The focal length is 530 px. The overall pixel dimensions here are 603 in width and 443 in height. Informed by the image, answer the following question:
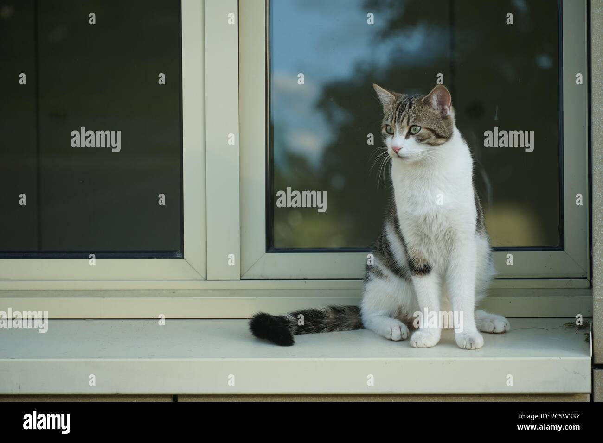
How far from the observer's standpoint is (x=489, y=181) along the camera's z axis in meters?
2.63

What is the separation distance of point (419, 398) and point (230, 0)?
5.65 ft

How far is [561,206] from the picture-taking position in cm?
228

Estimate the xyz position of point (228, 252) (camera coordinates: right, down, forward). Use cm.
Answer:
(-31, 13, 228)

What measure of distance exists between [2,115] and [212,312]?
2.27 meters

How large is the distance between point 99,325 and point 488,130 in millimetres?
1994

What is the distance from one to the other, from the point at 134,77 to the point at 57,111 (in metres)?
0.57

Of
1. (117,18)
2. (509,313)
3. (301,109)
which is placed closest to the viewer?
(509,313)

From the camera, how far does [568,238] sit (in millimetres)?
2260

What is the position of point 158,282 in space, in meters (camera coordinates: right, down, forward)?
(-0.61, 0.26, 2.30)

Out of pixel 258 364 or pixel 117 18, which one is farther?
pixel 117 18

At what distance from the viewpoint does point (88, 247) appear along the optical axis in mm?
2775

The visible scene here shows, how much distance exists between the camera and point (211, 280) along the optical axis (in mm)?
2289

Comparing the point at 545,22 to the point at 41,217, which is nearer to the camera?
the point at 545,22

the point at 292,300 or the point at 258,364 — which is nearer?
the point at 258,364

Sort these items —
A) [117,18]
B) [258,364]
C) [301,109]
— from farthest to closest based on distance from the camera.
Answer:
[117,18]
[301,109]
[258,364]

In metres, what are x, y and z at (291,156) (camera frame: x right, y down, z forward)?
(-0.05, -0.31, 2.56)

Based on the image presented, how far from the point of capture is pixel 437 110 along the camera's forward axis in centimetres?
174

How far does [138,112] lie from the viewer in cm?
352

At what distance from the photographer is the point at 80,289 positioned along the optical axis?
2.31 metres

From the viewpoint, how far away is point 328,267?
234 centimetres

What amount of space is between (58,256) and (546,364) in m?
1.98
